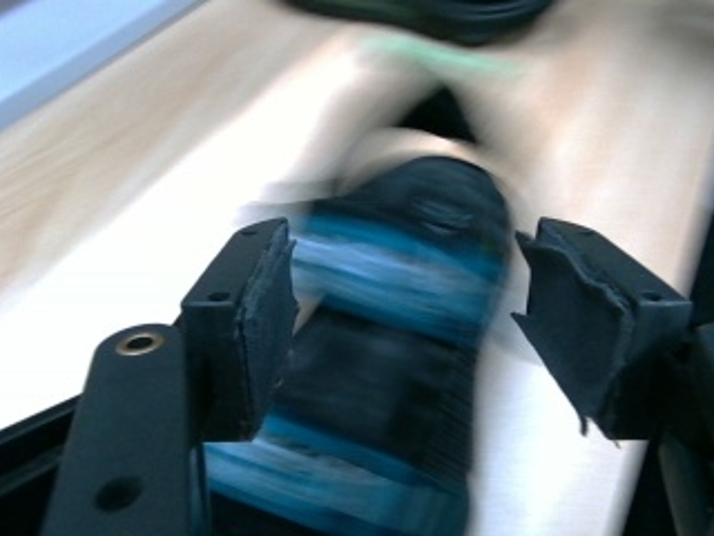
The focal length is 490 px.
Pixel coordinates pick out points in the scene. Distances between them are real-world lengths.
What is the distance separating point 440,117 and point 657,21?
0.20m

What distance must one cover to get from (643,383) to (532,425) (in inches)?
4.19

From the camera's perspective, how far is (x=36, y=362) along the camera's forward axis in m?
0.18

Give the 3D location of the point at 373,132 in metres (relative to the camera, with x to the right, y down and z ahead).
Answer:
(0.009, -0.070, 0.252)

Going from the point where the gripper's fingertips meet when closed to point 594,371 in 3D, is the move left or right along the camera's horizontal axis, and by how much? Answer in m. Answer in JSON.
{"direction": "right", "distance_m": 0.032}

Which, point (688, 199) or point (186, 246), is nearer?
point (186, 246)

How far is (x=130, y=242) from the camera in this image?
0.21 meters

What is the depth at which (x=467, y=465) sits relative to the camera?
167 mm

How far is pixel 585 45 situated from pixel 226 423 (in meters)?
0.33

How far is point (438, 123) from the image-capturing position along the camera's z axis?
259 millimetres

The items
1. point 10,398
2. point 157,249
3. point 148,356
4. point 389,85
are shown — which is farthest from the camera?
point 389,85

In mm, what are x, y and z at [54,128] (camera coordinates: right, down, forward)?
(-146, -67, 239)

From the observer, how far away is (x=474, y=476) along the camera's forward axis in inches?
6.49

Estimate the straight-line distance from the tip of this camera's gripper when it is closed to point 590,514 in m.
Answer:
0.12

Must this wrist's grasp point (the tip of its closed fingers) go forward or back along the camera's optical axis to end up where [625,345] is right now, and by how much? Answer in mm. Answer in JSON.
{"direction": "back", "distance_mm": 31}

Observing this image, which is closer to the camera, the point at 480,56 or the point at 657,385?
the point at 657,385

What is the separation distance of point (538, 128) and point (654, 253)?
0.298 feet

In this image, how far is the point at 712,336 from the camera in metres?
0.07

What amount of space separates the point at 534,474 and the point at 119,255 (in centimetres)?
18.2

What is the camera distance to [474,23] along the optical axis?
0.927ft

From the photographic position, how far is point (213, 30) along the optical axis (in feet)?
0.95

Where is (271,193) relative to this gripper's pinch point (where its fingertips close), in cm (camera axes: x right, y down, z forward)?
(-4.9, -3.0, 11.9)

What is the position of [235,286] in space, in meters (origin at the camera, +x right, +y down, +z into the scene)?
(-0.020, 0.003, 0.081)

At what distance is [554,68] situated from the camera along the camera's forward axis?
294 mm

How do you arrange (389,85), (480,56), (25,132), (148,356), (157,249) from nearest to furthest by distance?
(148,356) < (157,249) < (25,132) < (389,85) < (480,56)

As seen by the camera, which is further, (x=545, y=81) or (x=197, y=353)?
(x=545, y=81)

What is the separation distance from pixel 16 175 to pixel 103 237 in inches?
2.20
